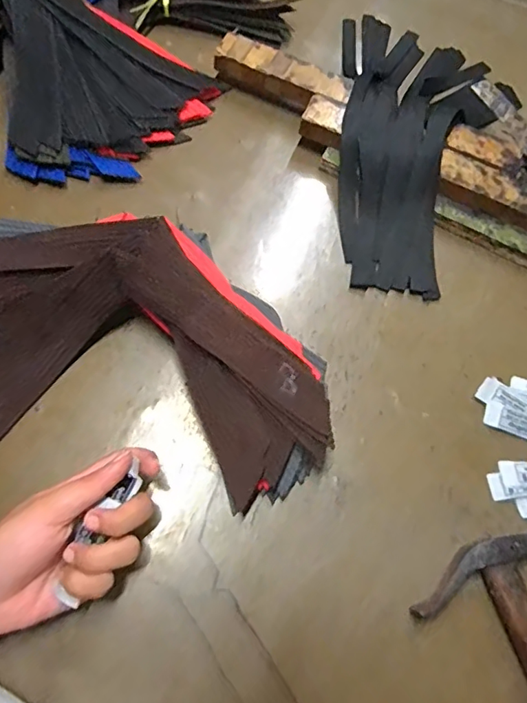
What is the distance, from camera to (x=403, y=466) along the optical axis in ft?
1.372

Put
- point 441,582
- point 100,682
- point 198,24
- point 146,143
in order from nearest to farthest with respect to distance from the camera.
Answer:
point 100,682 → point 441,582 → point 146,143 → point 198,24

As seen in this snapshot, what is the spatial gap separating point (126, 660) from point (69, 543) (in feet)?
0.282

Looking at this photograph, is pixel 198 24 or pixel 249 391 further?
pixel 198 24

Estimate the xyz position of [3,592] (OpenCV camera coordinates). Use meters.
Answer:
(-0.147, 0.134, 0.316)

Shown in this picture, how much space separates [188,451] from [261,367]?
0.281 feet

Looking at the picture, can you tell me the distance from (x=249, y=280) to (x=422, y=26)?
1.403 ft

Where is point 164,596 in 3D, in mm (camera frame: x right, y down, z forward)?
(-67, 161, 375)

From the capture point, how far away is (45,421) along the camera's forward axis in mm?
409

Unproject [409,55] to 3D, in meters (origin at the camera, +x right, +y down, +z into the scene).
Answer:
(0.175, -0.355, 0.578)

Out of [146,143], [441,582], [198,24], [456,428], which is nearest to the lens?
[441,582]

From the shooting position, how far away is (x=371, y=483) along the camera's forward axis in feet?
1.350

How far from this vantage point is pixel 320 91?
0.491 m

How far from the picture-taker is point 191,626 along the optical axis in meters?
0.369

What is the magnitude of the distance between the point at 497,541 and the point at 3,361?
38.7cm

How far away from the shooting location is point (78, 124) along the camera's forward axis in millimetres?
460

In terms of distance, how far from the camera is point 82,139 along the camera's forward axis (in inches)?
18.12

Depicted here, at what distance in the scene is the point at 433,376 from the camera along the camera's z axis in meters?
0.447

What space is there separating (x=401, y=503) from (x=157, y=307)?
0.777 ft

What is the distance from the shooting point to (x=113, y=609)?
0.369 meters

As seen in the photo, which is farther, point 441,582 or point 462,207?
point 462,207

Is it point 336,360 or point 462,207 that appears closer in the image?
point 336,360

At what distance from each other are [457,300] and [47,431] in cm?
36.4
